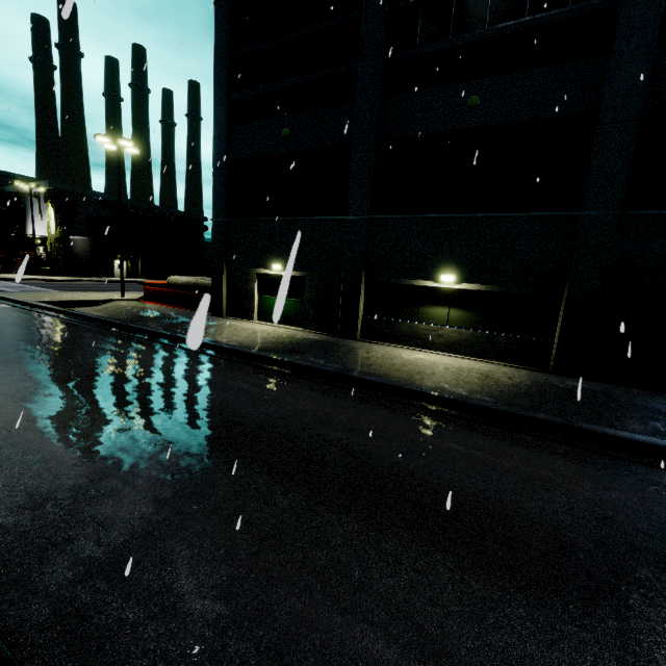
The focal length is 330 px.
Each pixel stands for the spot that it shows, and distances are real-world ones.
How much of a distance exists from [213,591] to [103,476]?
2.46m

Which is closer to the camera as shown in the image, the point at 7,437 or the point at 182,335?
the point at 7,437

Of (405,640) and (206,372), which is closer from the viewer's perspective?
(405,640)

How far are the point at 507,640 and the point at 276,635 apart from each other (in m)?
1.86

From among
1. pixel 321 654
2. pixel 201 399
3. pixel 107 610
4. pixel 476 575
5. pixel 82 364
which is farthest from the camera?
pixel 82 364

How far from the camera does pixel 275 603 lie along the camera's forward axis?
2.85 metres

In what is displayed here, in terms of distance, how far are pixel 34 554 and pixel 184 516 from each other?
1297 millimetres

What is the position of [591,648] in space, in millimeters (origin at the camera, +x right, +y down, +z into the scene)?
(2076, 2536, 2674)

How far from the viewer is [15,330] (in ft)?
39.6

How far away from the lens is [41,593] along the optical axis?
278 centimetres

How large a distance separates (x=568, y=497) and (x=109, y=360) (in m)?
10.7

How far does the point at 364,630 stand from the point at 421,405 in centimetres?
517

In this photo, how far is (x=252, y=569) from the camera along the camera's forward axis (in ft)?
10.3

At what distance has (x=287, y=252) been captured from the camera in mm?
15773

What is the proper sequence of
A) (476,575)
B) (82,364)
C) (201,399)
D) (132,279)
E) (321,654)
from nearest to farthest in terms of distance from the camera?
(321,654) → (476,575) → (201,399) → (82,364) → (132,279)

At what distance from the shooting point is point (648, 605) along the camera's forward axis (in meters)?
3.09

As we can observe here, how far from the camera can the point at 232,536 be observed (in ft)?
11.6

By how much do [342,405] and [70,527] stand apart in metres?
4.88

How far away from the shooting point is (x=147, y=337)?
1216 centimetres

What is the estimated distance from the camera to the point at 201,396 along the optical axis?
7.21 metres

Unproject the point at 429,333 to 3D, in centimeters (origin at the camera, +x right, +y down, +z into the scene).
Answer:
(376, 2, 1302)

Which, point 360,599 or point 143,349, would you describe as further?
point 143,349

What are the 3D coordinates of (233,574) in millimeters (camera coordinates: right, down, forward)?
(-920, 2241, 3084)
